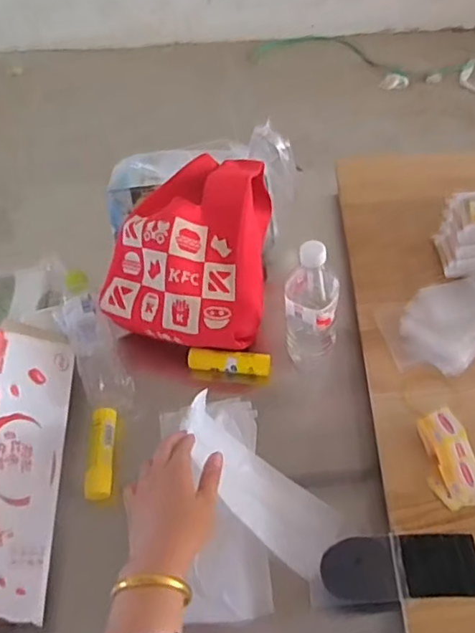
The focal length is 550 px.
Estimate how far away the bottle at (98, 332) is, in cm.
78.8
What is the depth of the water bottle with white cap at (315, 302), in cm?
71.0
